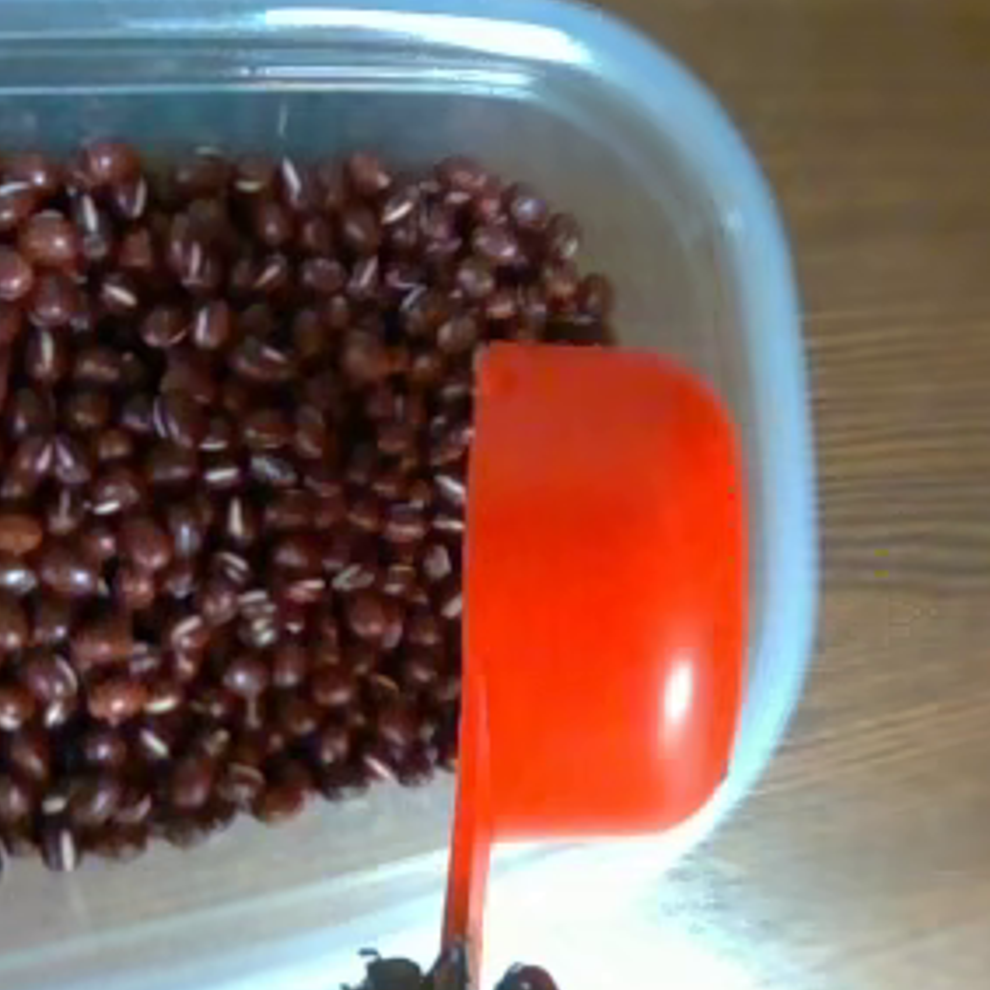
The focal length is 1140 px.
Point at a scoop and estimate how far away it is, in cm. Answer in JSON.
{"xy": [603, 645], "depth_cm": 10.6}
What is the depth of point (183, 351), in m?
0.15
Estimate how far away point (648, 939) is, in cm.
24.5
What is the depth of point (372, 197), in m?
0.16
